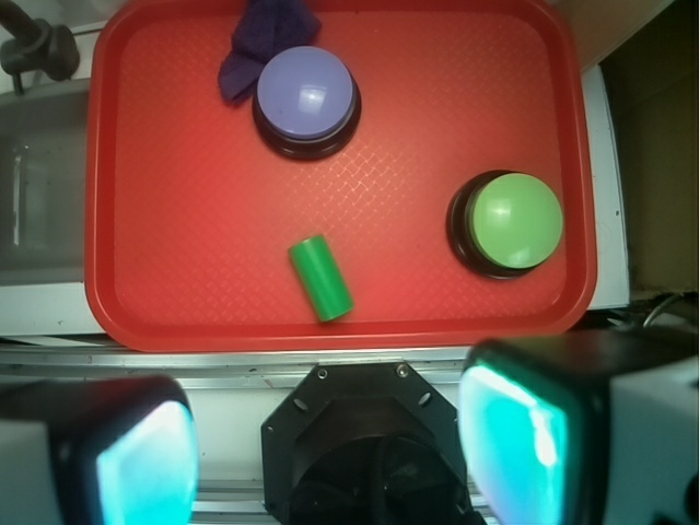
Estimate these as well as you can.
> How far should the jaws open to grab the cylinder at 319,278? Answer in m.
0.030 metres
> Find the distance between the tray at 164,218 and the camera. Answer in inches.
11.4 inches
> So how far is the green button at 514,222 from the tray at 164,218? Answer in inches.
10.8 inches
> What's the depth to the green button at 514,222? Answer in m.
0.265 metres
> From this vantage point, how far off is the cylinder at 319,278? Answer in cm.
26.9 centimetres
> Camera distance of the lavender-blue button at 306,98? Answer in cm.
25.6 centimetres
